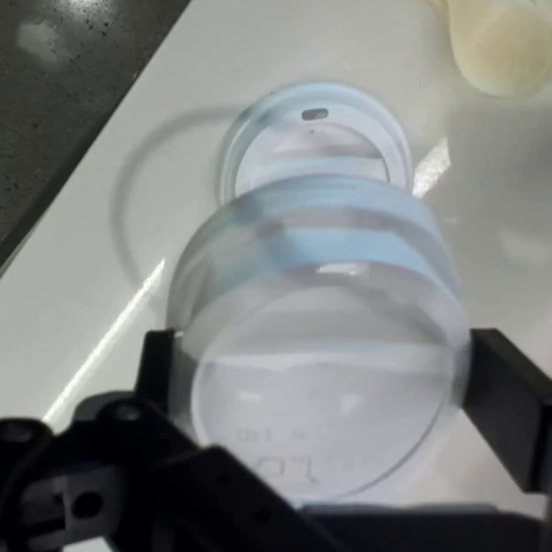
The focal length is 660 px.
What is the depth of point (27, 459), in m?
0.106
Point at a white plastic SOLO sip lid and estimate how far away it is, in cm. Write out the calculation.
Pixel: (319, 128)
Endpoints: (225, 146), (404, 133)
Size in pixels = √((404 - 225)² + (146 - 133)²) = 179 px
Real size ≈ 7.8 cm
Depth = focal length × real size / size in pixels = 660 × 7.8 / 179 = 28.8 cm
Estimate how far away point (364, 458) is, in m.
0.161
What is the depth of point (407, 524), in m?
0.094
